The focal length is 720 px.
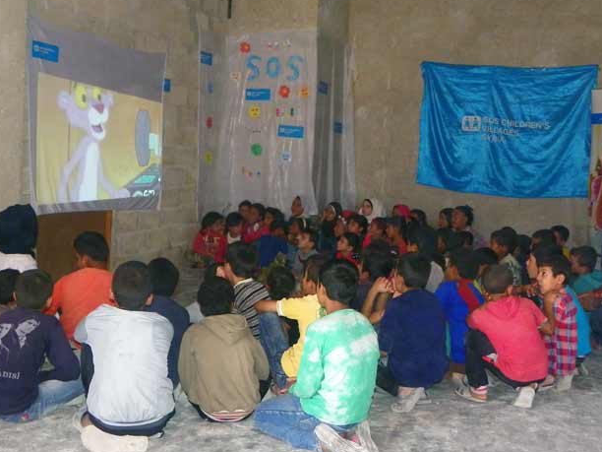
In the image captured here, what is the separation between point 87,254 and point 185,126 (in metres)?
3.32

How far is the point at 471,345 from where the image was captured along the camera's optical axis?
3.41 metres

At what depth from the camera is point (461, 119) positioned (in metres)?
7.65

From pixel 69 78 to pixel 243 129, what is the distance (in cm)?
256

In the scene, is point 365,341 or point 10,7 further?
point 10,7

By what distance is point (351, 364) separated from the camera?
2667 mm

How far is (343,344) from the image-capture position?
265cm

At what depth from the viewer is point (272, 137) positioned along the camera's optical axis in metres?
7.49

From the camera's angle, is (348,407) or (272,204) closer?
(348,407)

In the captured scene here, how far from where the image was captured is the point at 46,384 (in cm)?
304

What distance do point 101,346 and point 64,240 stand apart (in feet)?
10.1

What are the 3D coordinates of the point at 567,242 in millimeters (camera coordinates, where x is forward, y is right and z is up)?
(7418, 2749, -172)

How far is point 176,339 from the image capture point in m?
3.15

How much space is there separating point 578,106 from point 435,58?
5.27ft

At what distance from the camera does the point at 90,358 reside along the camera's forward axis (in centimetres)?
284

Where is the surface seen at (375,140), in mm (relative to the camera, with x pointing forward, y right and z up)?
(8144, 844, 973)

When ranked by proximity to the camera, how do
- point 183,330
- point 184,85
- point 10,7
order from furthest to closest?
point 184,85 → point 10,7 → point 183,330

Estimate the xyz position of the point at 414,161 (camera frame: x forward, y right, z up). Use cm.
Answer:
(801, 127, 71)

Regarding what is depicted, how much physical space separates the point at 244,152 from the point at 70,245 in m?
2.49

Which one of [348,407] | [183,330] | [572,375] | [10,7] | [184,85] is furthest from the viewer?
[184,85]

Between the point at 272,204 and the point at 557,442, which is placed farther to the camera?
the point at 272,204

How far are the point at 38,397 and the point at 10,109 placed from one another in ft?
7.77

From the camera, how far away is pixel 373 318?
370cm
